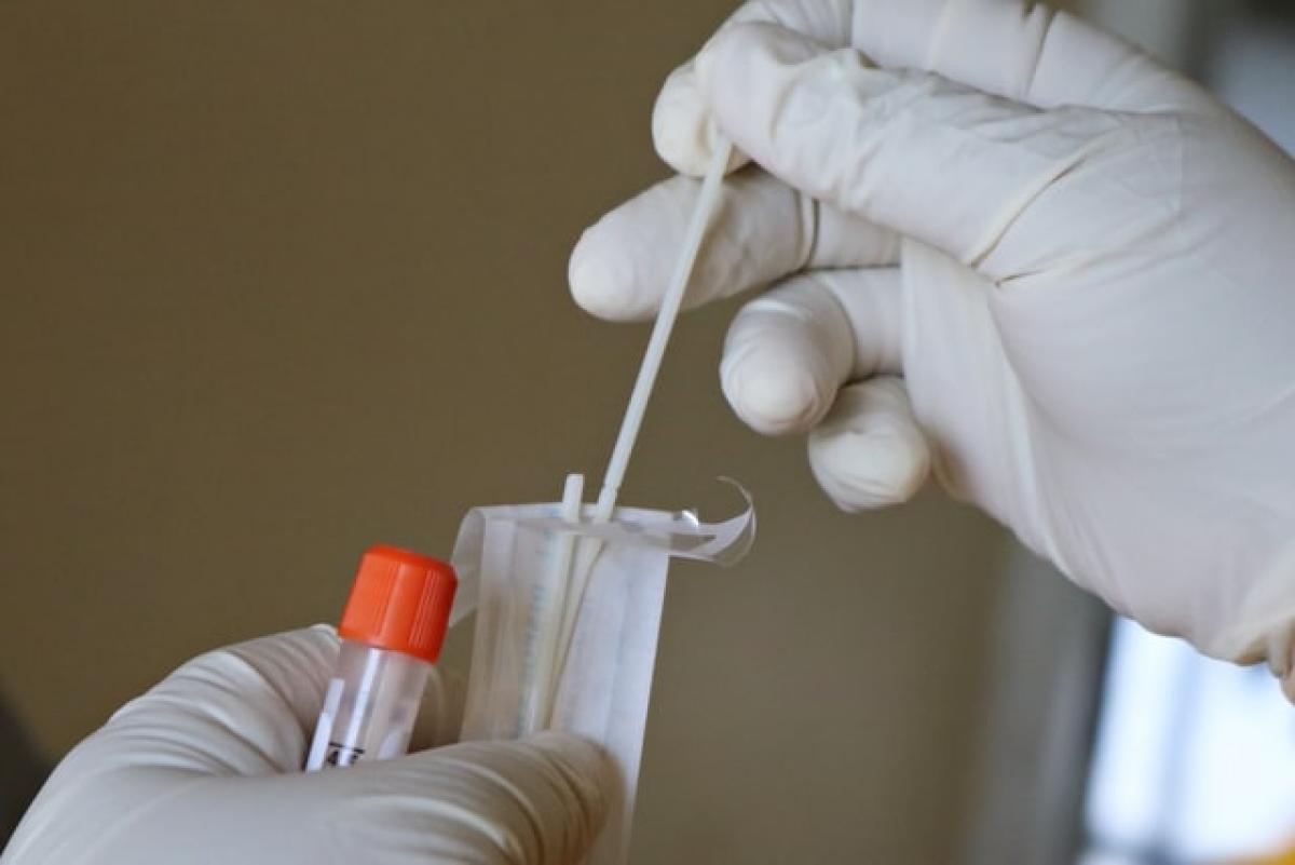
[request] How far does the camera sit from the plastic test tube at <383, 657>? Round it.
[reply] 13 inches
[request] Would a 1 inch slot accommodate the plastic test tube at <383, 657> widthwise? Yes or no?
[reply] yes
